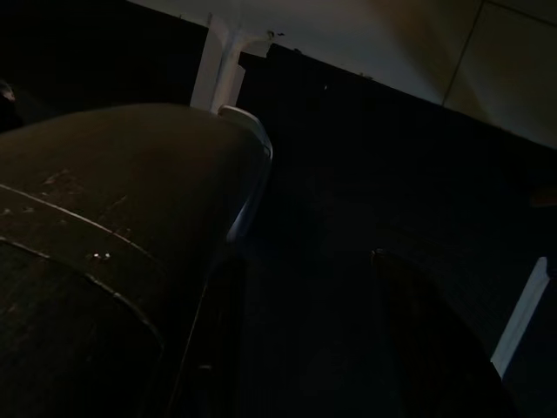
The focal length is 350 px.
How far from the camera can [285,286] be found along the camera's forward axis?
0.527m

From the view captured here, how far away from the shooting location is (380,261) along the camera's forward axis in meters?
0.099

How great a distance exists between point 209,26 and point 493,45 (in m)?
0.410

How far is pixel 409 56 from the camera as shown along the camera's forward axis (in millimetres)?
500

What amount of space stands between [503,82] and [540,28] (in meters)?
0.086

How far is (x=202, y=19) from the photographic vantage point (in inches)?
19.72

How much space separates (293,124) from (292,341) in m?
0.327

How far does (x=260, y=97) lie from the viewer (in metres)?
0.506

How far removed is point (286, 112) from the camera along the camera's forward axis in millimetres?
506

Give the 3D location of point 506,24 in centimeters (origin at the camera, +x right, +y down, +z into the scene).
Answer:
(32.4, -25.7, 49.6)

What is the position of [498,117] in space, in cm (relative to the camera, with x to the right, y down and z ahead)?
(32.2, -12.8, 51.0)

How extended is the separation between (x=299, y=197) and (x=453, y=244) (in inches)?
9.57

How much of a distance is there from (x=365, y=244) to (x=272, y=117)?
0.231 m

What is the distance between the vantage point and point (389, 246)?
52.4 cm

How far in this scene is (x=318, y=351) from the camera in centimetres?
54.1

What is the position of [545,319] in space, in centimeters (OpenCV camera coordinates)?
(41.7, 17.7, 54.6)

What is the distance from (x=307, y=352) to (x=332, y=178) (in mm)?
269

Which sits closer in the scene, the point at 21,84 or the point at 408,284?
the point at 408,284

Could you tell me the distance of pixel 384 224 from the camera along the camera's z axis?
1.709 feet

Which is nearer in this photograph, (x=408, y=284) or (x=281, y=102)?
(x=408, y=284)
